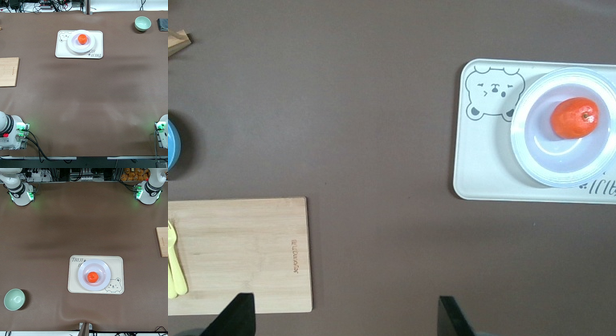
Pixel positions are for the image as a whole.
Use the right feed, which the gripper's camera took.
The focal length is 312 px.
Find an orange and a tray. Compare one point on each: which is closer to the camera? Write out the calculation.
Orange: at (574, 117), depth: about 54.5 cm
Tray: at (484, 172), depth: about 61.3 cm
Depths: 54.5 < 61.3
Answer: orange
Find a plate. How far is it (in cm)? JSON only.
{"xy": [524, 153], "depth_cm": 60.9}
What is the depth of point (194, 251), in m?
0.615
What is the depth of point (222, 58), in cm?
57.5
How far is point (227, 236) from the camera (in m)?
0.612
